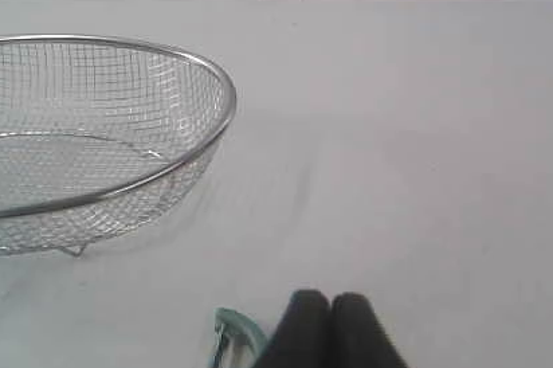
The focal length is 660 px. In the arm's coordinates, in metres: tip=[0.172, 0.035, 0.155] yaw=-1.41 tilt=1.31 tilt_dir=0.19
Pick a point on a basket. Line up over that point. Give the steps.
Basket: pixel (51, 51)
Going straight down, the gripper lands: below the image
Error right in the image ≈ -0.211 m
Error up in the image ≈ 0.374 m
Image right, in the arm's axes = (cos(yaw), sin(yaw)) = (cos(-1.41), sin(-1.41)) = (0.160, -0.987)
Image up, in the arm's axes = (-sin(yaw), cos(yaw)) = (0.987, 0.160)
Move = error right · image right + error up · image up = -0.211 · (0.160, -0.987) + 0.374 · (0.987, 0.160) = (0.335, 0.268) m
New position = tip + move = (0.172, 0.035) + (0.335, 0.268) = (0.507, 0.303) m
Length of the move = √(0.335² + 0.268²) = 0.429 m
Already lined up (within 0.02 m)? 0.429 ≥ 0.02, so no
